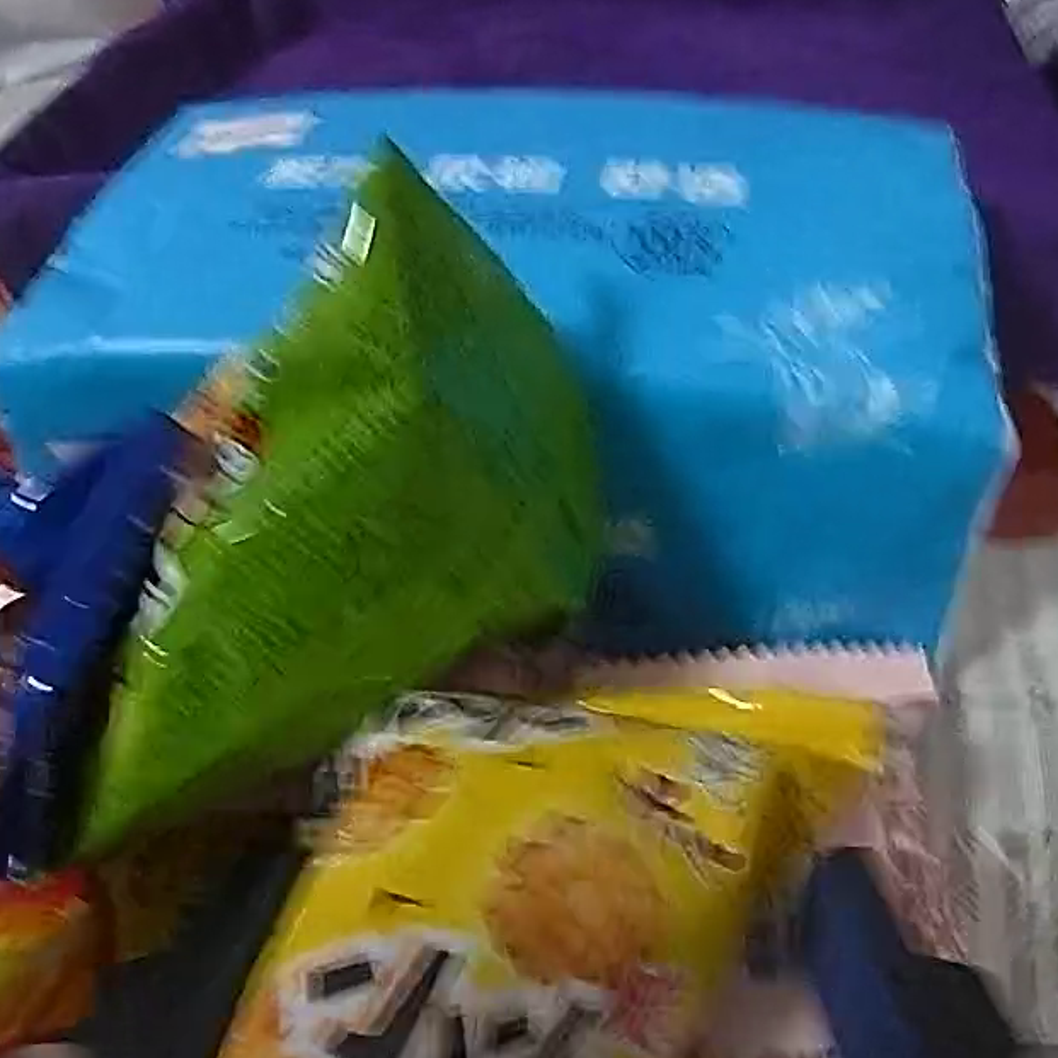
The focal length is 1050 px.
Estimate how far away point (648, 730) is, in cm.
10.8
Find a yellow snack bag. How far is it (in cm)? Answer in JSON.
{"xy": [517, 915], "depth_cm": 8.3}
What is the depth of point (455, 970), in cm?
7.8
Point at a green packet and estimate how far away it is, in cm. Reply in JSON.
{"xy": [384, 508], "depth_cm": 10.8}
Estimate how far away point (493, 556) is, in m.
0.116
